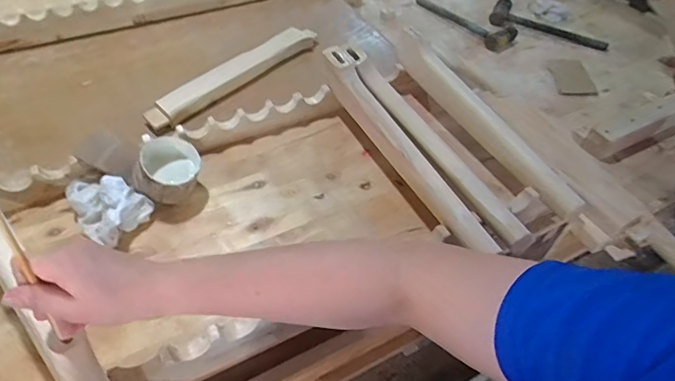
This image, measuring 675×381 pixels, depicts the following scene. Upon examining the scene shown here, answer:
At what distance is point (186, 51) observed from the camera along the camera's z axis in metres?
0.934

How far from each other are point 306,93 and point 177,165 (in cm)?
25.8

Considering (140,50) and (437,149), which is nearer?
(437,149)

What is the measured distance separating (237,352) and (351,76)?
43.3 centimetres

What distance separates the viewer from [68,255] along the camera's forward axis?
357mm

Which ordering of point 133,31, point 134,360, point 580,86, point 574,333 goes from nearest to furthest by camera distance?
point 574,333 → point 134,360 → point 133,31 → point 580,86

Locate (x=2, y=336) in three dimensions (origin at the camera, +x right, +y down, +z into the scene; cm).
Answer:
(-37.5, 16.3, 49.6)

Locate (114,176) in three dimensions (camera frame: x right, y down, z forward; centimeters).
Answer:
(-30.4, -1.8, 60.4)

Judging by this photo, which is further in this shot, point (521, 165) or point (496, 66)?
point (496, 66)

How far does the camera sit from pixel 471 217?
1.839ft

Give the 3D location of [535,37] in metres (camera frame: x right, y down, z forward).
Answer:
(0.565, -0.436, 1.296)

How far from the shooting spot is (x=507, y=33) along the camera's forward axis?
3.972 feet

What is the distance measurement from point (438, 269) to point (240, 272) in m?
0.156

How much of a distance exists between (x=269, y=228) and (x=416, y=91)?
14.54 inches

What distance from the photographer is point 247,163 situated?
69.3 centimetres

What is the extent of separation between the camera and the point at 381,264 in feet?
1.182

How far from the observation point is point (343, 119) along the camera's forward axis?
2.495ft

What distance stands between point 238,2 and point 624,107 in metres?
0.957

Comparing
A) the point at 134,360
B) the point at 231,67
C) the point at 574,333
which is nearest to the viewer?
the point at 574,333

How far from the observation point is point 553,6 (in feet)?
4.451

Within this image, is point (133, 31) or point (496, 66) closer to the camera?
point (133, 31)

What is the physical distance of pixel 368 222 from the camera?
62.6 centimetres
